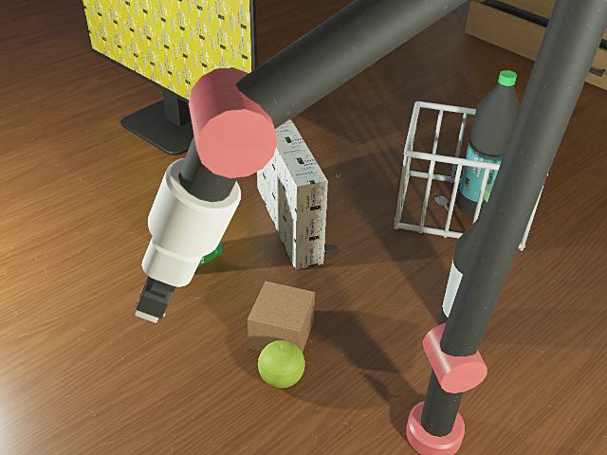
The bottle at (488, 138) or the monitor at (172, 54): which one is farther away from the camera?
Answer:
monitor
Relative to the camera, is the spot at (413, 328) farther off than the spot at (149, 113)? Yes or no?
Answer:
No
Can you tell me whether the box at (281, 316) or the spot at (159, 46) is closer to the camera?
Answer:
box at (281, 316)
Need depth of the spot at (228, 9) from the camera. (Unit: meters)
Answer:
1.29
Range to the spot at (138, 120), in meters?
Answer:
1.66
